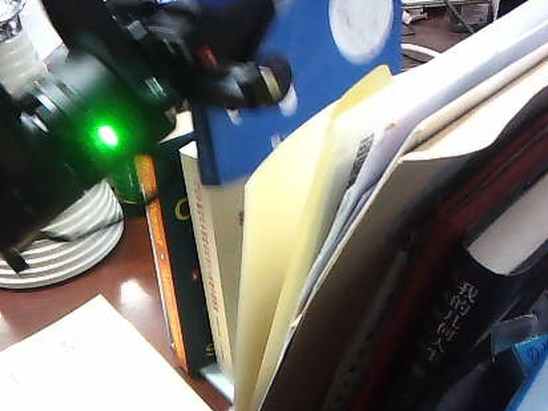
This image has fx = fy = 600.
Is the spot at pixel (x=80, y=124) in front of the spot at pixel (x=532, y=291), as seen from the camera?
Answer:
Yep
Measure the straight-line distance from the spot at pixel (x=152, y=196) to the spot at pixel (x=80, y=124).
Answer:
14.0 centimeters or so.
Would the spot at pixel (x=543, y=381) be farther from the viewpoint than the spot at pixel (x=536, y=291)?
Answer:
Nope
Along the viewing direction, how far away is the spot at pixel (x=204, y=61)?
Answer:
25.6 centimeters, roughly.
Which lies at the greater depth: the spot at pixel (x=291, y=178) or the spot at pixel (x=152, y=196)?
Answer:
The spot at pixel (x=152, y=196) is more distant.
